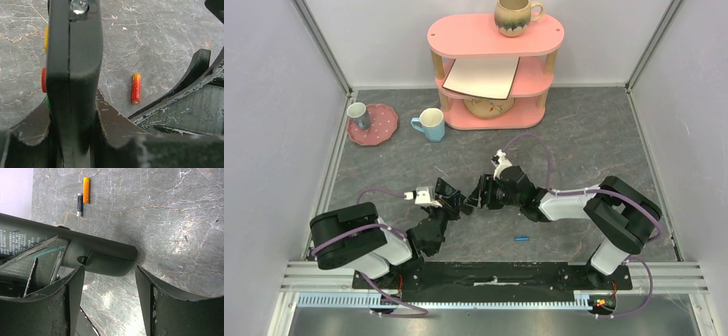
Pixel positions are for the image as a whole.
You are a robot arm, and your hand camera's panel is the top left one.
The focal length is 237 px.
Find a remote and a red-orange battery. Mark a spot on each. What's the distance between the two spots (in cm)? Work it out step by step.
Remote: at (72, 47), depth ≈ 6.6 cm
Red-orange battery: at (135, 88), depth ≈ 29.5 cm
Gap across the image ≈ 8.0 cm
Depth gap = 29.5 - 6.6 = 22.9 cm
Straight-line distance = √(gap across the image² + depth gap²) = √(8.0² + 22.9²) = 24.3 cm
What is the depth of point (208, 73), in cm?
14.2
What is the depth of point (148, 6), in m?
0.449
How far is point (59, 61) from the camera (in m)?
0.063
